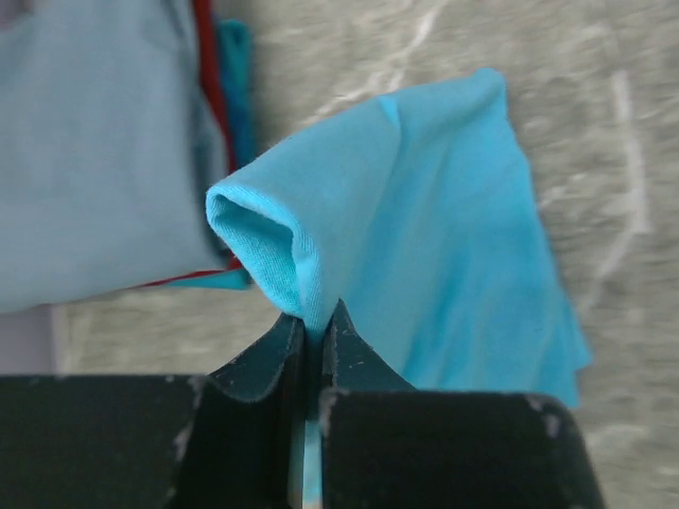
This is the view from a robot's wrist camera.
Determine whether the surface at (208, 38) is positioned farther from the camera than the surface at (245, 474). Answer yes or no. Yes.
Which one is more in the foreground, the surface at (523, 372) or the surface at (258, 313)? surface at (523, 372)
distance camera the surface at (55, 109)
Use m. Just the number. 0.271
Distance of the surface at (457, 366) from camera < 0.1 metres? Answer yes or no. No.
